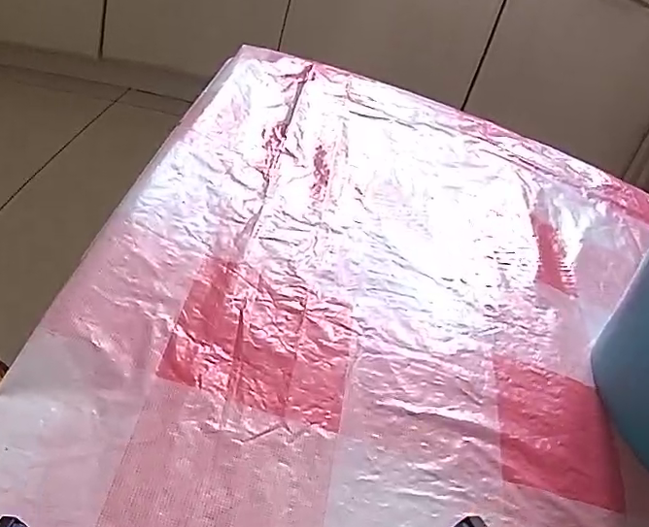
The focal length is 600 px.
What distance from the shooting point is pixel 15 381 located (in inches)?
5.47

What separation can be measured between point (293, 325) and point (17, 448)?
9.4cm

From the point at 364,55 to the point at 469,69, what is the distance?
198 millimetres

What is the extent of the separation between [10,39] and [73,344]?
1.28 metres

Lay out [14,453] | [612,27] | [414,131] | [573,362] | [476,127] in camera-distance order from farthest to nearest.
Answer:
[612,27]
[476,127]
[414,131]
[573,362]
[14,453]

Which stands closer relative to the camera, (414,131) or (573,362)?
(573,362)

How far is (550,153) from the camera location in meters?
0.39

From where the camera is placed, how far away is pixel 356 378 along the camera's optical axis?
18.2 centimetres

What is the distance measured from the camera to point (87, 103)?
1.14 metres

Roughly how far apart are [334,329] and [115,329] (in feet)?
0.23

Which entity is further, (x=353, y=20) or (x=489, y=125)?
(x=353, y=20)

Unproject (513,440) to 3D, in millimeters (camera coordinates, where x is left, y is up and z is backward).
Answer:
(-63, -55, -183)

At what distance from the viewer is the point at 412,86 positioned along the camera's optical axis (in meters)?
1.12

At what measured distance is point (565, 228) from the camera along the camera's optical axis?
0.31 m

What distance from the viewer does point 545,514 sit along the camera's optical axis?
6.45 inches

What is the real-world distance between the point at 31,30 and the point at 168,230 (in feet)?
3.94

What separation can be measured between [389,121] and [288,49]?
85.1 centimetres

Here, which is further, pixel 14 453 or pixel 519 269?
pixel 519 269

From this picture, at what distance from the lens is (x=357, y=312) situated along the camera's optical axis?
0.20 metres

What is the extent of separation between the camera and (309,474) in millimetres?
151

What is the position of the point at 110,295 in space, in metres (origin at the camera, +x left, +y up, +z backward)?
(0.064, -0.009, -0.171)

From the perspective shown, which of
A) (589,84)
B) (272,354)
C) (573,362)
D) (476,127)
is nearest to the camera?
(272,354)

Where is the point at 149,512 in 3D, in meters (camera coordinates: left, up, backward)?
(0.041, -0.058, -0.127)
